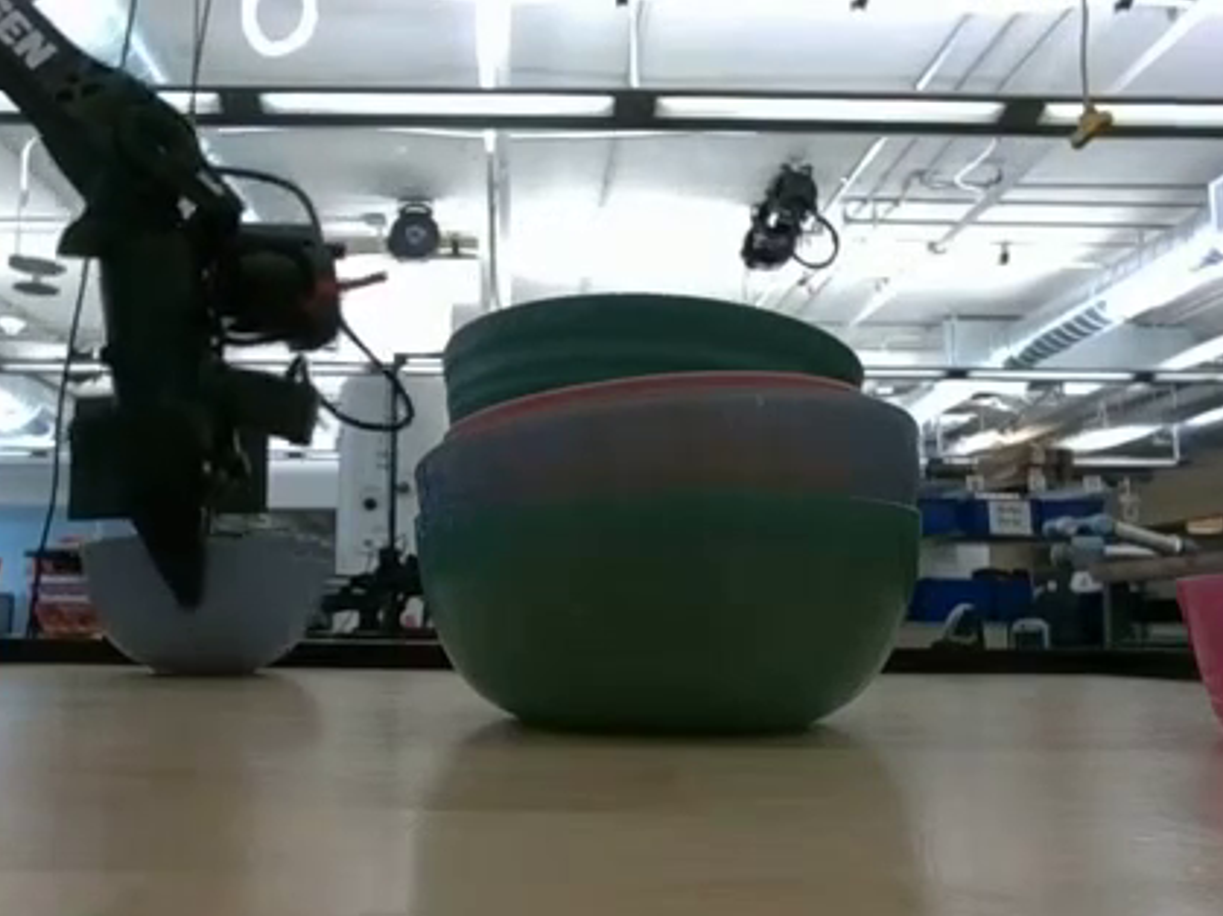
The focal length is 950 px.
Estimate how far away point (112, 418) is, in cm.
44.5
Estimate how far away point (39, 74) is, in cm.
50.0
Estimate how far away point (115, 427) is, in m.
0.45
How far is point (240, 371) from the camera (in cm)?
52.4
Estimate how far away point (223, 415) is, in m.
0.53
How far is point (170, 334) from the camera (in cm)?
51.7
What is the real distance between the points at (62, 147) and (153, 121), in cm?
5.4
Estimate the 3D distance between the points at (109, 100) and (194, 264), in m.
0.09
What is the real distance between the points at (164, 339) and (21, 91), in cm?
15.0
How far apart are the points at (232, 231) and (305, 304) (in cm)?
5.7
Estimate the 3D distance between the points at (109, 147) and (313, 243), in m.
0.13
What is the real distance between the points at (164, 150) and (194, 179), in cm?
2.0
